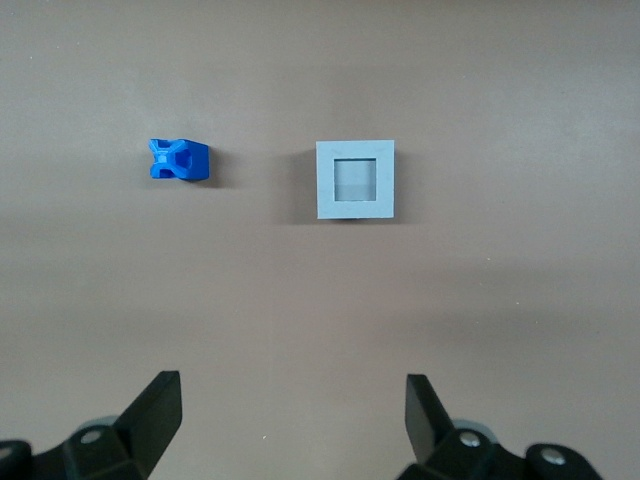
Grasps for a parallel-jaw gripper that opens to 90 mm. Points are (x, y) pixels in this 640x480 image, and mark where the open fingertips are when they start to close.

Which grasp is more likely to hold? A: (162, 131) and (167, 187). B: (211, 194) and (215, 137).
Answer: A

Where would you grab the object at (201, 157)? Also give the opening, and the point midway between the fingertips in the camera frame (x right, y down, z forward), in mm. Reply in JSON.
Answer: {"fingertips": [[160, 130], [196, 183]], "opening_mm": 76, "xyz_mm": [-177, -101, 465]}

